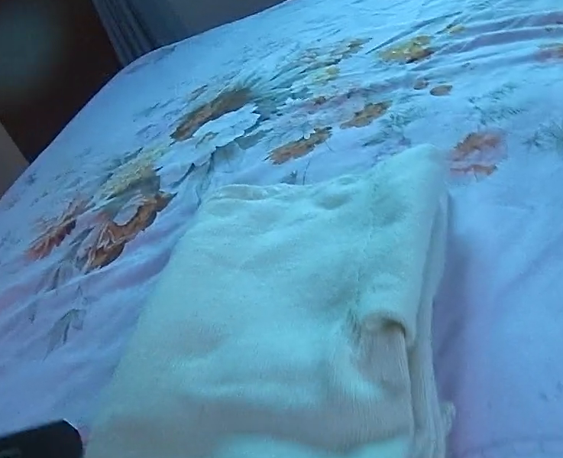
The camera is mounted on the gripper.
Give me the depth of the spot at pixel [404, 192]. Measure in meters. 0.322 meters
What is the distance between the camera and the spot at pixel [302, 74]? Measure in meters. 0.707 meters
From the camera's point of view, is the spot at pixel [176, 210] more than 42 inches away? no
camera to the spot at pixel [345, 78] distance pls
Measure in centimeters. 63.3 centimeters
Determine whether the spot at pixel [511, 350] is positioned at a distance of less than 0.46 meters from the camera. yes
